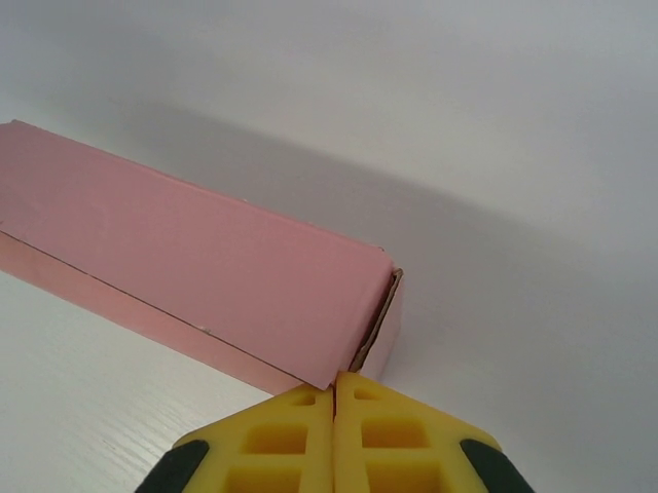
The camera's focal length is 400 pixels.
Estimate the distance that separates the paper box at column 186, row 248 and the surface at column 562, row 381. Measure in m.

0.169 meters.

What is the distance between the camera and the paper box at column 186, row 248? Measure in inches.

4.1 inches.

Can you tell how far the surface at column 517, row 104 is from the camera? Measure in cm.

22.0 centimeters.

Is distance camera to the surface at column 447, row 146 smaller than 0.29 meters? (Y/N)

Y.

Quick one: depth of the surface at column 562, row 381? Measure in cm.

17.6 centimeters.

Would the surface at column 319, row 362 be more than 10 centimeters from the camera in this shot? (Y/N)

N.

